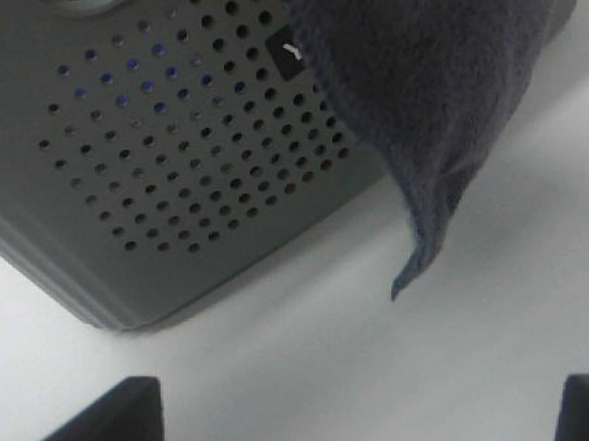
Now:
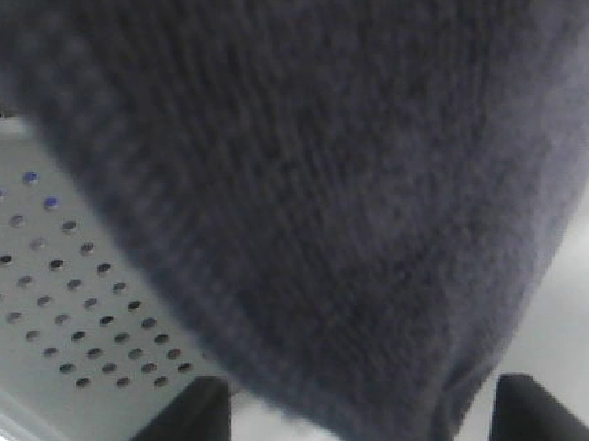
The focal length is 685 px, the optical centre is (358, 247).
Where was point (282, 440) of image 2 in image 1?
[295, 303]
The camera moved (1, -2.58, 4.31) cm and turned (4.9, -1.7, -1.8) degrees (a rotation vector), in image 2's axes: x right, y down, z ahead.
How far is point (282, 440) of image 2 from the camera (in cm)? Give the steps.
In image 1: (295, 303)
Lens distortion: small
With the camera's turn undone = (295, 303) rotated by (-4.9, 1.7, 1.8) degrees = (312, 361)
Parallax in y = 361 - 440 = -79 px
Pixels from centre = 361 - 247 = 114 px
Depth = (focal length * move down - pixels from centre * move ahead) / parallax = (685 * (-2.58) - 114 * 4.31) / (-79) = (-1767.3 - 491.34) / (-79) = -2258.64 / (-79) = 28.6 cm
